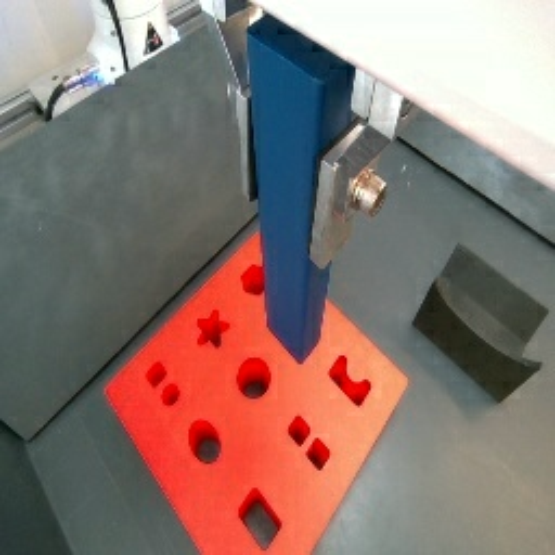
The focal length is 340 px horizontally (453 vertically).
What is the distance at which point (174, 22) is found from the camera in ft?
2.620

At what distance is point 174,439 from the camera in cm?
33.2

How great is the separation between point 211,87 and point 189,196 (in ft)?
0.380

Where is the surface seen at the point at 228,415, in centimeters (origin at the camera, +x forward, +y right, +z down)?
(34.3, -4.3, 10.3)

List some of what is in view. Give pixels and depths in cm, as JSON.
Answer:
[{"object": "red block", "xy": [261, 412], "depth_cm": 34.4}]

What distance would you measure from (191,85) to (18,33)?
47.0 centimetres

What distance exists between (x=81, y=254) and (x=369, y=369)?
0.340m

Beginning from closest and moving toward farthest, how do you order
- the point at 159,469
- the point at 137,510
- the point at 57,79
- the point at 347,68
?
the point at 347,68
the point at 159,469
the point at 137,510
the point at 57,79

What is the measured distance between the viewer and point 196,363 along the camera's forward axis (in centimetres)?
36.7

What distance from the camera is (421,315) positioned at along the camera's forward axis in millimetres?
424

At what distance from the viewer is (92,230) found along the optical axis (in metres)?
0.395

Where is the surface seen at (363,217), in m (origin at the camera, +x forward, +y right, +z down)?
(0.525, 0.143, -0.072)

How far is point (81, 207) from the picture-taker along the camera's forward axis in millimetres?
388

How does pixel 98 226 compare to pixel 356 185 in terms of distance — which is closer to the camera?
pixel 356 185

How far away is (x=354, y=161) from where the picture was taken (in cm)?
11.3

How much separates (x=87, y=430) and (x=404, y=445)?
14.08 inches

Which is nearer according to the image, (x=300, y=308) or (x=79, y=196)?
(x=300, y=308)

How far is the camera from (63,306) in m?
0.384
